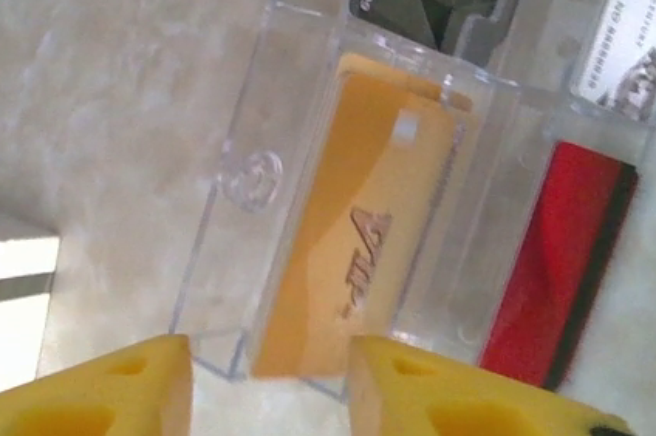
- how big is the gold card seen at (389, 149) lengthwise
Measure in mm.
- 88 mm
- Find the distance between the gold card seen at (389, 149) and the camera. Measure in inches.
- 6.5 in
